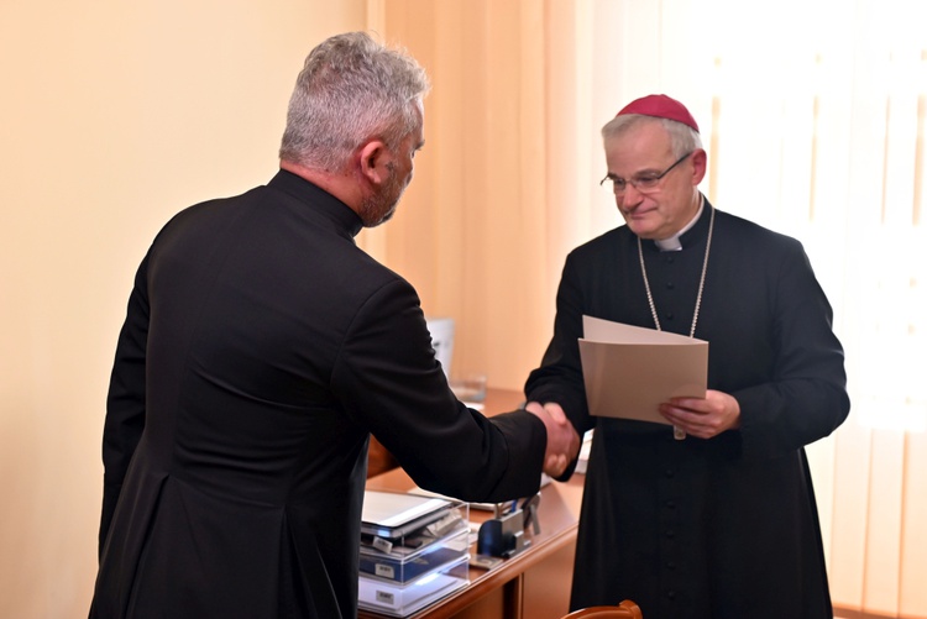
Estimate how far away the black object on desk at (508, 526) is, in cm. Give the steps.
Edges: (537, 492), (478, 554)
True span ≈ 21.5 cm
Apparent span = √((537 − 478)² + (554 − 492)²) = 86 px
Focal length ≈ 1010 px
Distance from the camera = focal length × true span / apparent span = 1010 × 21.5 / 86 = 252.5 cm
